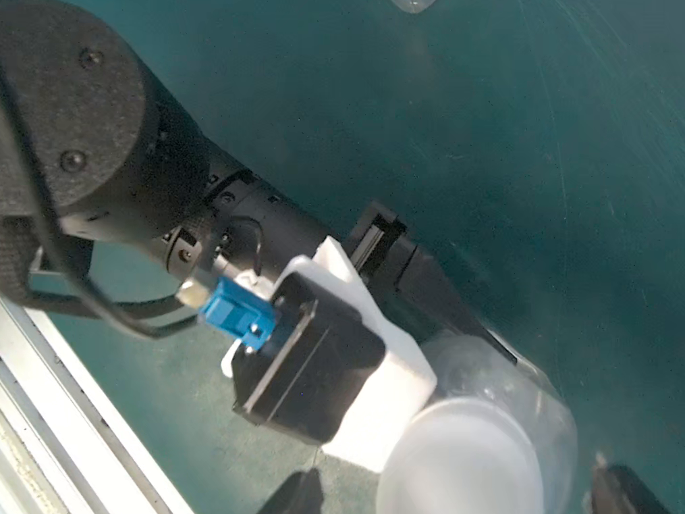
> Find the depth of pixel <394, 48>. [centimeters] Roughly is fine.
roughly 30 cm
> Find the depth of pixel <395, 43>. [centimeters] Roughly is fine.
roughly 31 cm
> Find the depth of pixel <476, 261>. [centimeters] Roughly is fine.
roughly 27 cm
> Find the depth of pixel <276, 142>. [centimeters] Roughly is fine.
roughly 32 cm
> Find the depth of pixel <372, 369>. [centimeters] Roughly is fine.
roughly 13 cm
